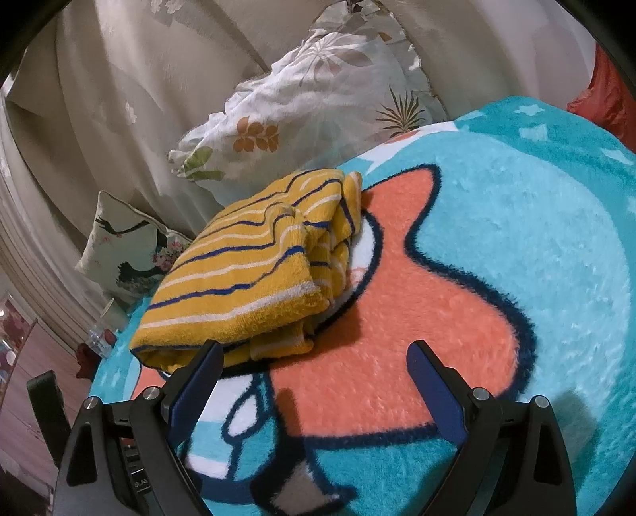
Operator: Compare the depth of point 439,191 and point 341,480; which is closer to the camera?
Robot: Point 341,480.
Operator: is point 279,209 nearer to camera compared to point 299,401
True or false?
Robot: False.
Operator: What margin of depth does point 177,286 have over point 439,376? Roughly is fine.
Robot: 10 centimeters.
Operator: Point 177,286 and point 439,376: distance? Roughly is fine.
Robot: 19 centimeters.
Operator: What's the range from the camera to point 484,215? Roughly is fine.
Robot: 14 centimeters.
